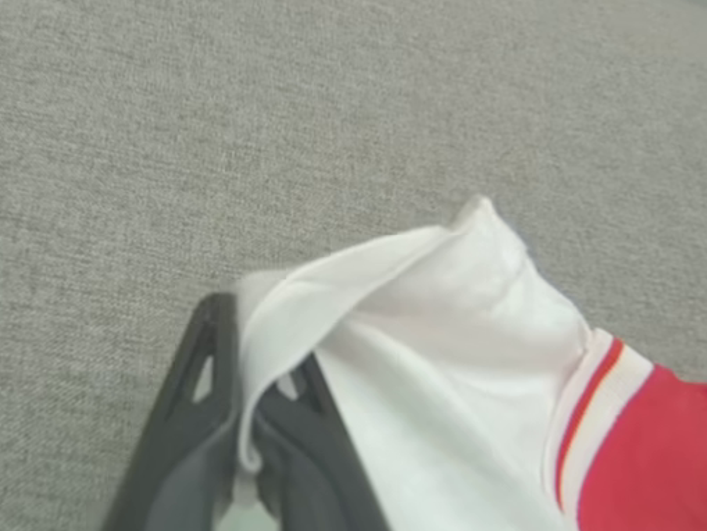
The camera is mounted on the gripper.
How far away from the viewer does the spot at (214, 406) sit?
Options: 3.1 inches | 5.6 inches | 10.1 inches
3.1 inches
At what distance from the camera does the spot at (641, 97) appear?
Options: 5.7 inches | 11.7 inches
11.7 inches
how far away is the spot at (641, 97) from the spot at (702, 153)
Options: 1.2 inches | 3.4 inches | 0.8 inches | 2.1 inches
1.2 inches
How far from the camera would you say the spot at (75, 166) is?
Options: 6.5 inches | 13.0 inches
6.5 inches
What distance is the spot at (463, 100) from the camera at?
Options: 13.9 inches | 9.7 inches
9.7 inches
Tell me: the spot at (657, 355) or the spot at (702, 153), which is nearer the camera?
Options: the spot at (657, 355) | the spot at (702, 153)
the spot at (657, 355)
